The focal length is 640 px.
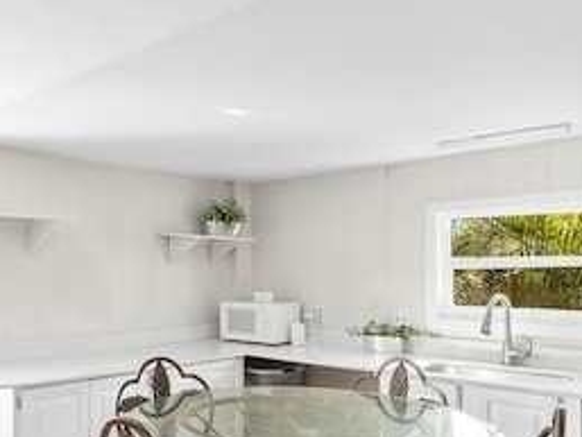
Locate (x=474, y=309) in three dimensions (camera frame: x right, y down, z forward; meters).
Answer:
(1.02, 0.54, 3.84)

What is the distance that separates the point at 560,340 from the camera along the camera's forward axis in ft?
11.6

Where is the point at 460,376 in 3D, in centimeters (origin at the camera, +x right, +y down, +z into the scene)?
(78, 76, 313)

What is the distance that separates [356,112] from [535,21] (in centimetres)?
98

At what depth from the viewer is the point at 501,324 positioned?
371 cm

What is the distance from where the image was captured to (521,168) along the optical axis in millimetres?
3718

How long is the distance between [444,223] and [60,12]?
2.69 metres

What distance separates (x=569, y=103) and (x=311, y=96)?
103 cm

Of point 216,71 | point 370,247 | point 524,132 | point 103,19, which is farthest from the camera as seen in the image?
point 370,247

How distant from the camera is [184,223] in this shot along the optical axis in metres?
4.46

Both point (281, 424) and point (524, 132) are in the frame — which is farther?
point (524, 132)

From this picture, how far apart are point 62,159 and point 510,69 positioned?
247 centimetres

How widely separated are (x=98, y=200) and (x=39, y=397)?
1.45 metres

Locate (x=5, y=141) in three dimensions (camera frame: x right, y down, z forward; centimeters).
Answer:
(-150, -40, 324)

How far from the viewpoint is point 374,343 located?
13.3ft

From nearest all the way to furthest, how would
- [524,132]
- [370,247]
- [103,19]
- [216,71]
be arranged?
1. [103,19]
2. [216,71]
3. [524,132]
4. [370,247]

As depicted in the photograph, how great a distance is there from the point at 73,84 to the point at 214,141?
1.08 metres

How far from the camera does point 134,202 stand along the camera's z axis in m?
4.11

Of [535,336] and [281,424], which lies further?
[535,336]

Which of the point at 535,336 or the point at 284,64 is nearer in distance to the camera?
the point at 284,64

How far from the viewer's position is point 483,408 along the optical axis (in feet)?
9.99

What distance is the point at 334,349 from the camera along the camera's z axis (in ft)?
13.7

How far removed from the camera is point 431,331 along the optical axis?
3.95 metres
